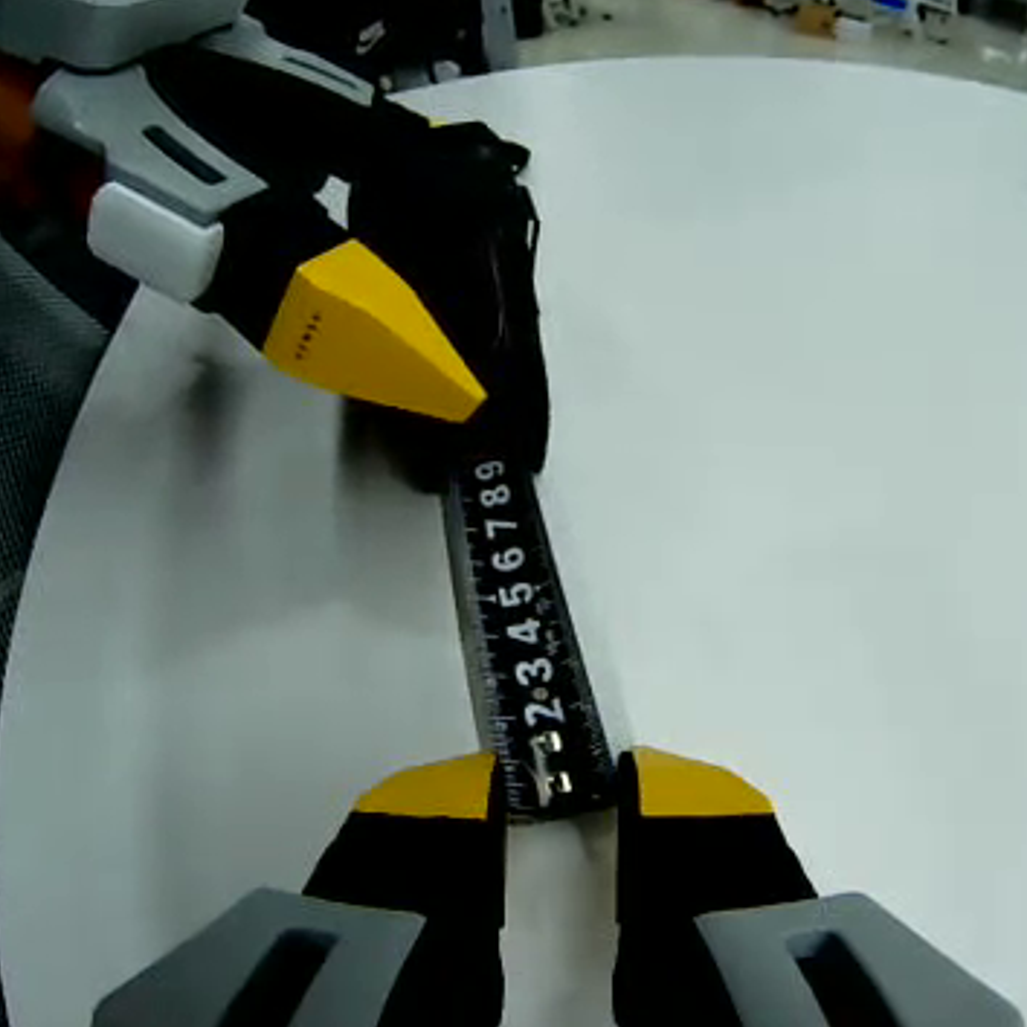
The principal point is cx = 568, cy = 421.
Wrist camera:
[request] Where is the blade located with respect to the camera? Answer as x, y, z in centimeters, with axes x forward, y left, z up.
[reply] (12.4, 1.1, -3.7)
